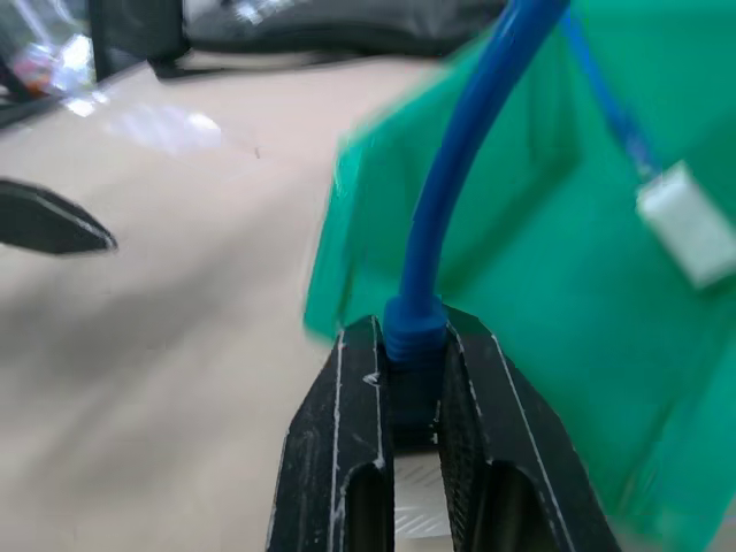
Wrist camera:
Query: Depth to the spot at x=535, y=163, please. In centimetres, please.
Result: 22.8
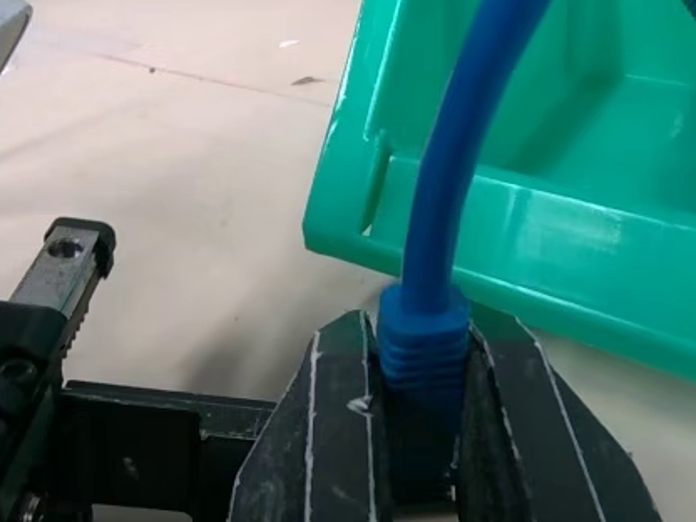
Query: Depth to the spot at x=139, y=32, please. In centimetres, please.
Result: 40.1
